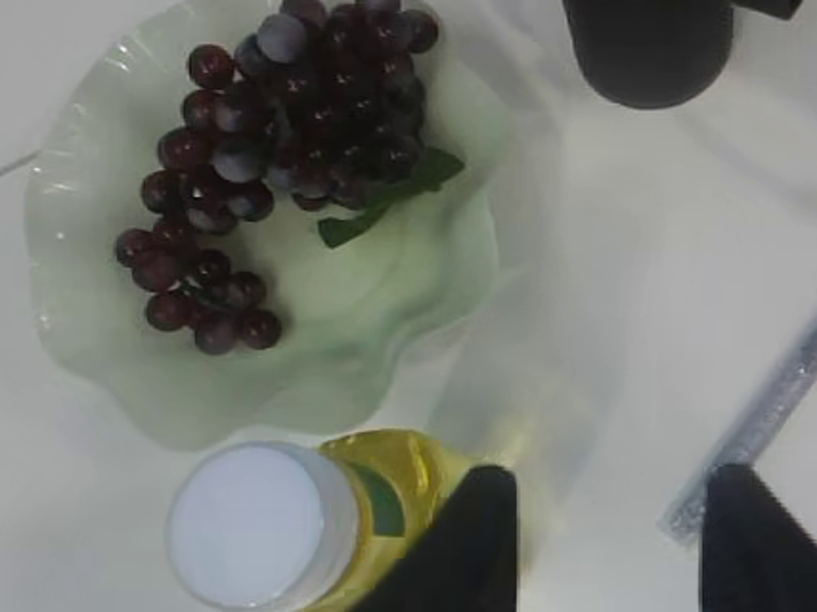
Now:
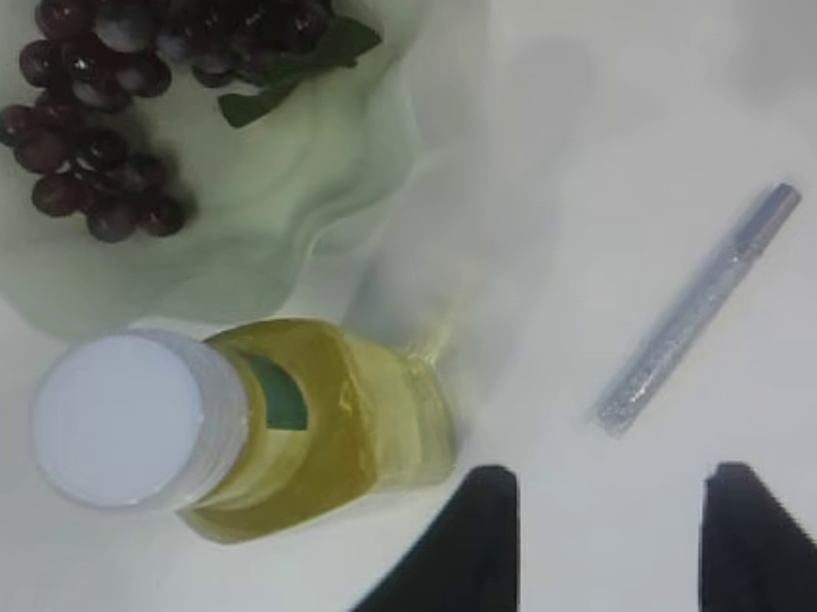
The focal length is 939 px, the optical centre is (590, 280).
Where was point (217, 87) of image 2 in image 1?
[314, 210]
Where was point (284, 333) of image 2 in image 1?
[381, 443]
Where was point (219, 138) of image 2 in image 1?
[315, 258]
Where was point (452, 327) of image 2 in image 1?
[526, 436]
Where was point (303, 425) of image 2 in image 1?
[401, 532]
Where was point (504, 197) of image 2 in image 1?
[576, 311]
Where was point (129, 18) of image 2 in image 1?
[242, 151]
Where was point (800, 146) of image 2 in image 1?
out of view
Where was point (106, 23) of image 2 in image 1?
[222, 157]
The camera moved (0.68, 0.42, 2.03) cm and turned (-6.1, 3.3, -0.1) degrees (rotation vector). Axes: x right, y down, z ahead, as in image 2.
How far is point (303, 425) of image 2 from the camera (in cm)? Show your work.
In image 1: (401, 532)
Lens distortion: small
Without the rotation = (401, 532) rotated by (6.1, -3.3, 0.1) degrees = (349, 430)
Parallax in x = 349 - 303 = 46 px
Pixels from centre = 349 - 590 = -241 px
Depth = (focal length * move right - pixels from centre * move ahead) / parallax = (939 * 0.68 - (-241) * 2.03) / 46 = (638.52 - (-489.23)) / 46 = 1127.75 / 46 = 24.5 cm
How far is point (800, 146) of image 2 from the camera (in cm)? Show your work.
In image 1: out of view, so can't triangulate
Depth by eye ~ 41.3 cm
